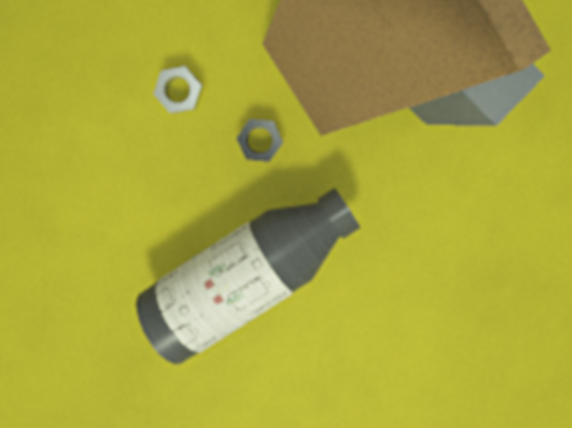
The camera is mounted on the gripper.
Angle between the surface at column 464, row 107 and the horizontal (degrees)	89°
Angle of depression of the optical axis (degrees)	79°
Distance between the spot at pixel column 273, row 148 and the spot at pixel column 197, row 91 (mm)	59 mm
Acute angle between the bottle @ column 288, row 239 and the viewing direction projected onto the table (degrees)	59°
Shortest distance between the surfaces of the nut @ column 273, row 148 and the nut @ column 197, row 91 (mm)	32 mm
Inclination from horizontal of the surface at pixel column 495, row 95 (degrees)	0°
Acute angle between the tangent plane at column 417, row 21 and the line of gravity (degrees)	10°
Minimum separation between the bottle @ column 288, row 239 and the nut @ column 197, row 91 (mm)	78 mm
